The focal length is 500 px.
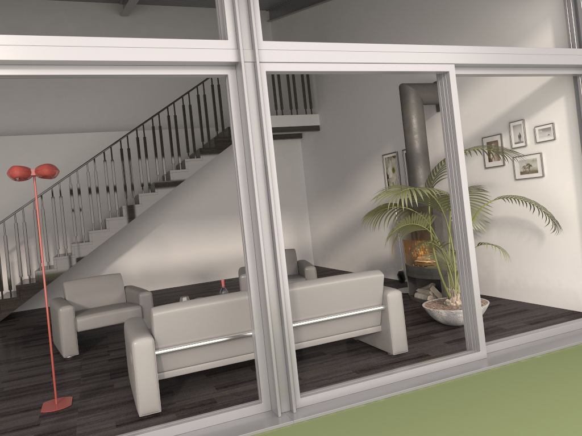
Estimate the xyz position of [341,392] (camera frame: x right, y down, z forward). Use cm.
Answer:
(33, 127, 328)

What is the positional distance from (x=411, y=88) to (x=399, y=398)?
12.5 feet

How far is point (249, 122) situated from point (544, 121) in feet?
11.0

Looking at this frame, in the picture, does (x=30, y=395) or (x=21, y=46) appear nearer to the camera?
(x=21, y=46)

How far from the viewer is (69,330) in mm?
5026

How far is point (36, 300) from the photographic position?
8.66 m

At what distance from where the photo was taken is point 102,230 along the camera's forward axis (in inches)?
322

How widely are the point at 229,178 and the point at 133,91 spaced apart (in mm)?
2746

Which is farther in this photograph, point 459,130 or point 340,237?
point 340,237

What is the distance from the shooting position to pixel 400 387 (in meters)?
3.33

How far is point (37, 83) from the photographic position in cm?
975

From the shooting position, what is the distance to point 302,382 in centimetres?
367

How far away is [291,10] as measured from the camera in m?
10.4

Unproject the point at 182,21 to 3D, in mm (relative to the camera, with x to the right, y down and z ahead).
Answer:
(-2345, -3823, 10852)

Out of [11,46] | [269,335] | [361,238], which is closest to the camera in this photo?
[11,46]

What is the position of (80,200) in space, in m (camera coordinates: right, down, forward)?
(-3.38, 0.03, 8.09)

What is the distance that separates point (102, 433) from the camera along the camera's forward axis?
3.15 meters

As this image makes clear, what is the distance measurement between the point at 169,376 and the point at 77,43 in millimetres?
2228

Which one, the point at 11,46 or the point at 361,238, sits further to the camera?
the point at 361,238

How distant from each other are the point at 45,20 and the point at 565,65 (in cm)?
939

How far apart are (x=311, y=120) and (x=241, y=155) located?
6590mm

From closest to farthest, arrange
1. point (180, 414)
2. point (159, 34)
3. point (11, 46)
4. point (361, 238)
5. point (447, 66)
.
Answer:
point (11, 46)
point (180, 414)
point (447, 66)
point (361, 238)
point (159, 34)

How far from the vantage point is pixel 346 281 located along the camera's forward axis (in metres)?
3.87
